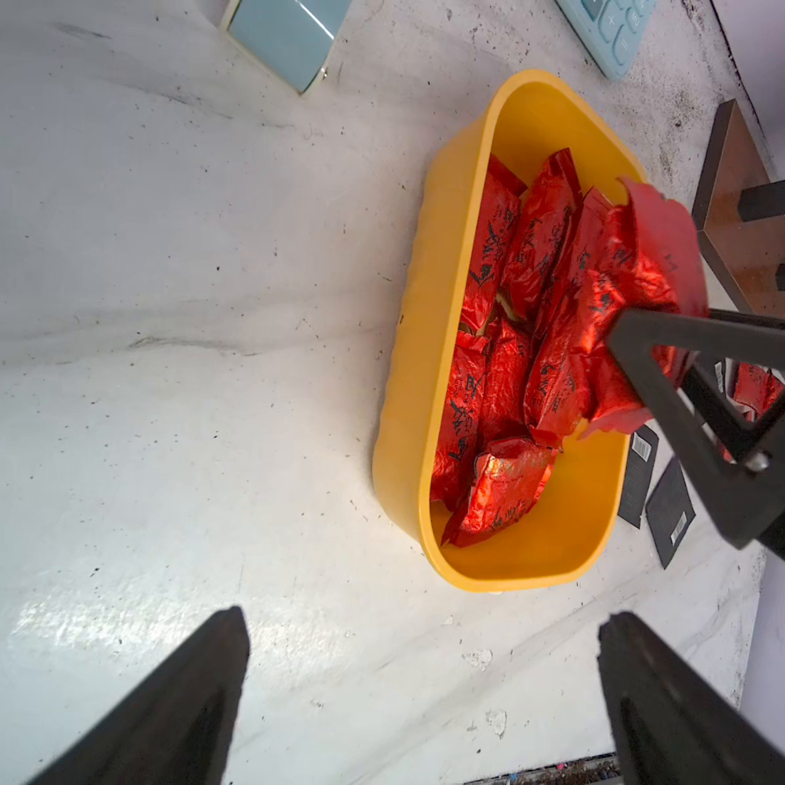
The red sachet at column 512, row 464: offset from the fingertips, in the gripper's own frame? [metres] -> 0.05 metres to the right, 0.06 metres down, 0.14 metres forward
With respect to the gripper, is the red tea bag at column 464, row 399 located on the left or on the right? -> right
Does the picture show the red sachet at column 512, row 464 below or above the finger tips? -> above
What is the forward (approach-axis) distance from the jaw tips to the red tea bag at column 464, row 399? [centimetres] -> approximately 16 centimetres
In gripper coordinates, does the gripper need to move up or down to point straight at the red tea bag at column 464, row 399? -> down
